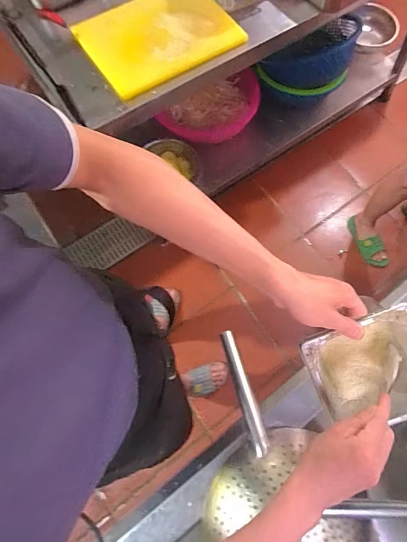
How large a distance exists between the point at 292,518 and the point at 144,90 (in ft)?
3.273

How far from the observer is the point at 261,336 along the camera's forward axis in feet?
5.130

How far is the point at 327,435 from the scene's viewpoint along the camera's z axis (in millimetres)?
445

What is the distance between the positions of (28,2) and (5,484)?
4.177ft

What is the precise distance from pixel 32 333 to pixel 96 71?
36.80 inches

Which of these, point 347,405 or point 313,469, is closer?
point 313,469

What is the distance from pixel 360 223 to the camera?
1574 mm

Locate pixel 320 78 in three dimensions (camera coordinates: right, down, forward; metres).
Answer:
(0.488, -0.799, 1.356)

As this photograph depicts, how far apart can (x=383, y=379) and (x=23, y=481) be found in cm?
48.0

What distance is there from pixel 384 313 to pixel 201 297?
4.109 ft

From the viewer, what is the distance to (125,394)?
440mm

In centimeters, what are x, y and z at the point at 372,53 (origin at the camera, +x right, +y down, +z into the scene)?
(88.6, -114.5, 165.2)

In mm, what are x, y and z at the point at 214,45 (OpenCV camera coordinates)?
(40, -650, 993)

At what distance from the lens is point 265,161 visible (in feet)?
5.544

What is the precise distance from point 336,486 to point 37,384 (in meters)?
0.333

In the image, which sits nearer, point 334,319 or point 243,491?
point 334,319

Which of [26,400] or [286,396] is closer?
[26,400]

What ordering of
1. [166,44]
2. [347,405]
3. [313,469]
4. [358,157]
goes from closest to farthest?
1. [313,469]
2. [347,405]
3. [166,44]
4. [358,157]

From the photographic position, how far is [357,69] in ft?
5.555

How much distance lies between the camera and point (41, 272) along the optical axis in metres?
0.375

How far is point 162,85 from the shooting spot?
988mm

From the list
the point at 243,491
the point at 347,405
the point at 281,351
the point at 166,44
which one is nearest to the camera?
the point at 347,405

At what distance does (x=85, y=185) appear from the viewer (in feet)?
1.456
